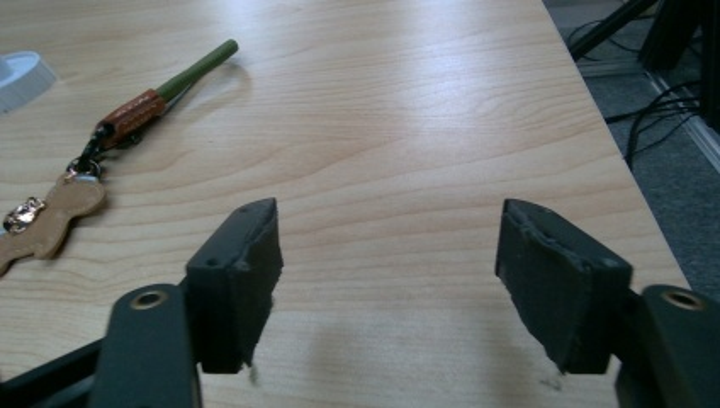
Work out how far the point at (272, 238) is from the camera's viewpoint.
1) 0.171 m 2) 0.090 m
2

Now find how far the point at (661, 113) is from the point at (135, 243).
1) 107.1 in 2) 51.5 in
2

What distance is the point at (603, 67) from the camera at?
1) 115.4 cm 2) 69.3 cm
1

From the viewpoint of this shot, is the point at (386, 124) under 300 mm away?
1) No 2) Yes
2

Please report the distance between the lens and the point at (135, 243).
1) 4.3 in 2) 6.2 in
2

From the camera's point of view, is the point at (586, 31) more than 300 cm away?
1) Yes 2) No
2

